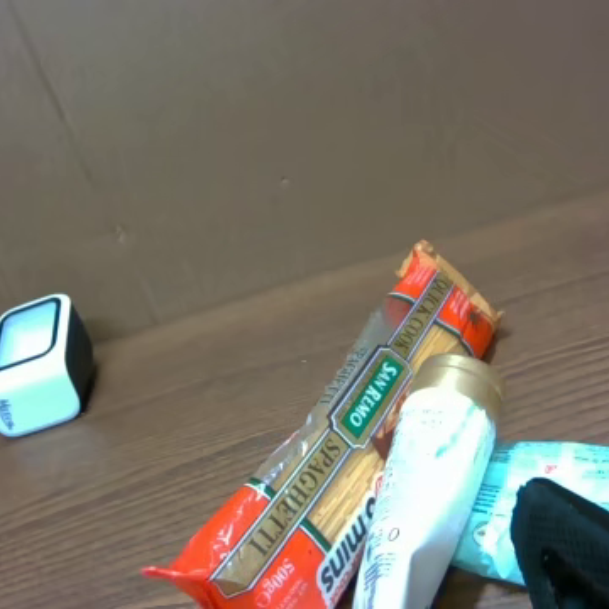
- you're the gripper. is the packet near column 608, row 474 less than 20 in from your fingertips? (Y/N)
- Y
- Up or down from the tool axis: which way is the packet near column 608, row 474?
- down
